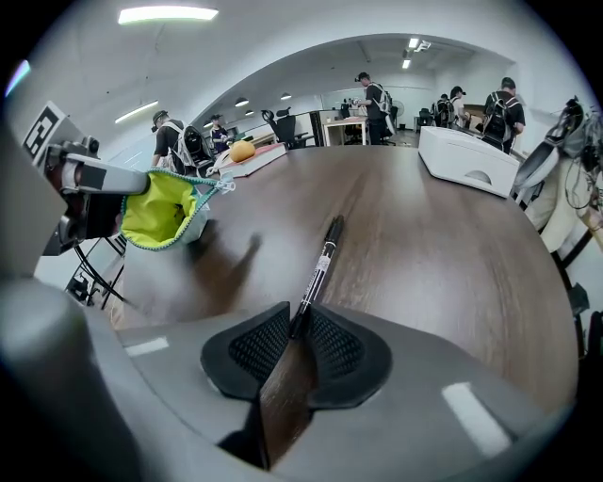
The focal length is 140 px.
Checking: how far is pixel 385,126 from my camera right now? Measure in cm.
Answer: 232.3 cm.
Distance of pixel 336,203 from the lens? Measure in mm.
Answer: 211 mm.
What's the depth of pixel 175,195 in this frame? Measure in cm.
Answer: 14.0 cm.
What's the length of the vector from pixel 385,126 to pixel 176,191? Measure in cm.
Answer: 372.5 cm.
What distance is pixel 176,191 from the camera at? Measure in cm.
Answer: 13.7 cm.
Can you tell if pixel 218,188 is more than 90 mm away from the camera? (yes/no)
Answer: Yes.
